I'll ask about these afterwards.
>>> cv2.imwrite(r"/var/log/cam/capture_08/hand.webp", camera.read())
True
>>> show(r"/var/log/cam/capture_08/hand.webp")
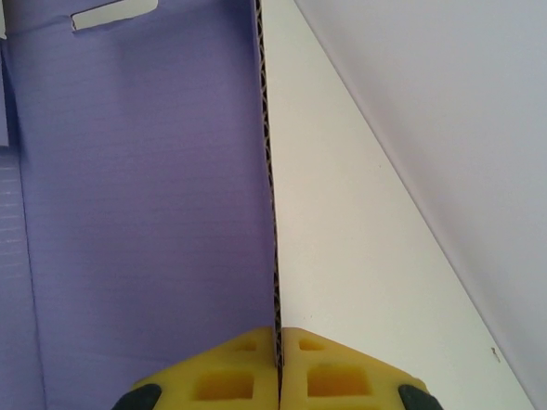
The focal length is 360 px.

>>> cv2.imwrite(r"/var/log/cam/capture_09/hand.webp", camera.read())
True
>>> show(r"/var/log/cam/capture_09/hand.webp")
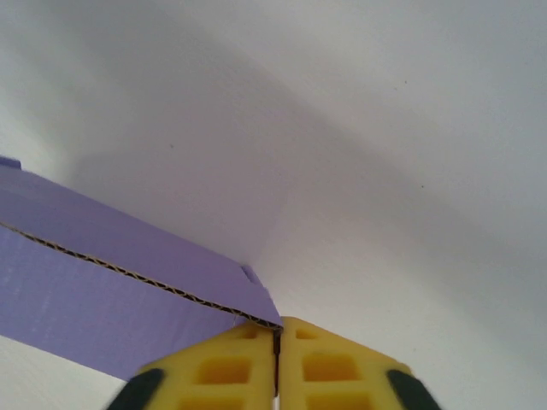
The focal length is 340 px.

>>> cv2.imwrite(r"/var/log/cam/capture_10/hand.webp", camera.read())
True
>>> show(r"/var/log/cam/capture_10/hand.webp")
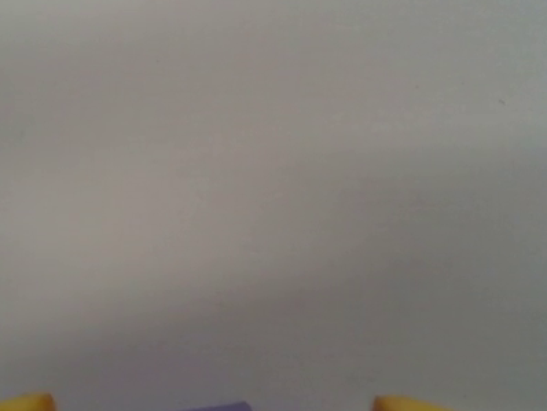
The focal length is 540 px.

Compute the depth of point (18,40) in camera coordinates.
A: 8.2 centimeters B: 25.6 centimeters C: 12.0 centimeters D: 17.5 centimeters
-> B
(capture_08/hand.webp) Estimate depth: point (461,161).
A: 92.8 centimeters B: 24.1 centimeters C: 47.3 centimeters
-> C
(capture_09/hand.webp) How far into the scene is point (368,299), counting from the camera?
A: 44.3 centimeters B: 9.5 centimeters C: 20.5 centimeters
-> C
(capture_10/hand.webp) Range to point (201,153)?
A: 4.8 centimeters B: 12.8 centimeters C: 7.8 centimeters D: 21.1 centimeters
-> D
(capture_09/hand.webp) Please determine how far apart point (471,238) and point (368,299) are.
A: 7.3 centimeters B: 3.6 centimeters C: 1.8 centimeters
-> A
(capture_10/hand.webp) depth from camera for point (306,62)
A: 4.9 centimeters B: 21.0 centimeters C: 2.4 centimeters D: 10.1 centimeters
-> B
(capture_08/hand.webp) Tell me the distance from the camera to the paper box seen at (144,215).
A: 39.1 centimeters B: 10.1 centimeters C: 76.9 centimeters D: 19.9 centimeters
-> B
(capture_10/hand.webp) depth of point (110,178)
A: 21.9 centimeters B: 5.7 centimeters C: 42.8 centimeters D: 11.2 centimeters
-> A
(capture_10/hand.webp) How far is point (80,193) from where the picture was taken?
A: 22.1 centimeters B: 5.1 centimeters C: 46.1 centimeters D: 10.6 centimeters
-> A
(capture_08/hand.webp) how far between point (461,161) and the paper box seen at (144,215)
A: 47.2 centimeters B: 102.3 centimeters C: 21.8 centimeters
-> A
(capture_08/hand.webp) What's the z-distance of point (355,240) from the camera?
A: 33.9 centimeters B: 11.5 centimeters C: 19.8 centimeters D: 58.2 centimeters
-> A
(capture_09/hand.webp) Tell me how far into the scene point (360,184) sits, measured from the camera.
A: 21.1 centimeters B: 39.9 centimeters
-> A
